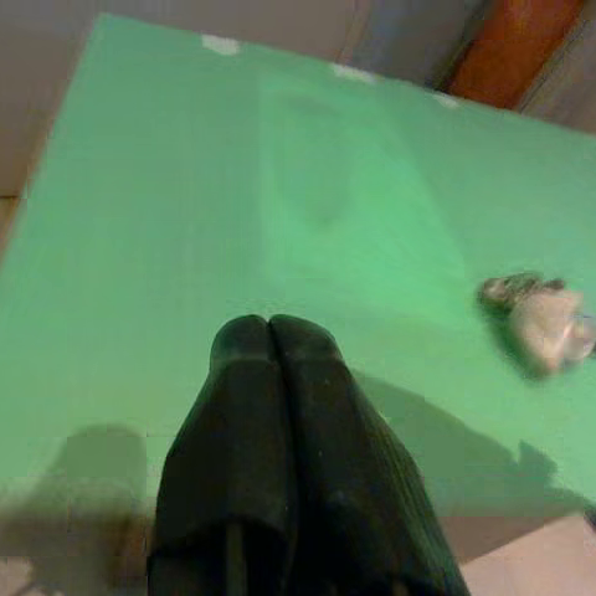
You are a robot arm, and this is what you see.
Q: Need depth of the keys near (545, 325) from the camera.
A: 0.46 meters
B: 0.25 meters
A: B
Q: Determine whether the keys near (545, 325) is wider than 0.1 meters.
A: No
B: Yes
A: A
